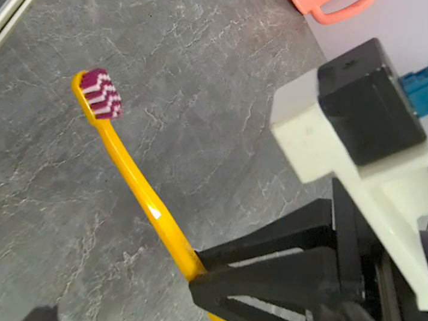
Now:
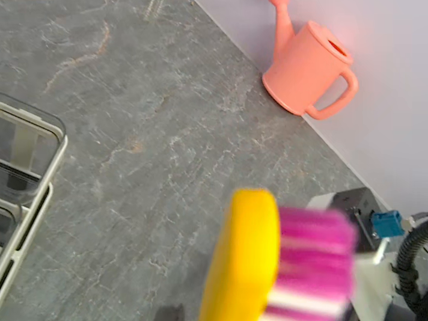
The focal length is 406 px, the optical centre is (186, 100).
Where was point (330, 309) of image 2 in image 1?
moved
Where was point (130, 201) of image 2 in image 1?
[128, 36]
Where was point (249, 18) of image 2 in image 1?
out of view
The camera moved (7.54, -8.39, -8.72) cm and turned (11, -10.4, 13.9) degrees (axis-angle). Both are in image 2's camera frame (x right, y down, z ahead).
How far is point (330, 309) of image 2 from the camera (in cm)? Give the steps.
Match in image 1: it moved, so can't triangulate
Depth by eye ≈ 7.0 cm
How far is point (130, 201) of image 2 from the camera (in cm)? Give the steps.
Match in image 1: (128, 36)
Lens distortion: small, but non-square pixels can throw off triangulation
Depth by eye ≈ 45.7 cm
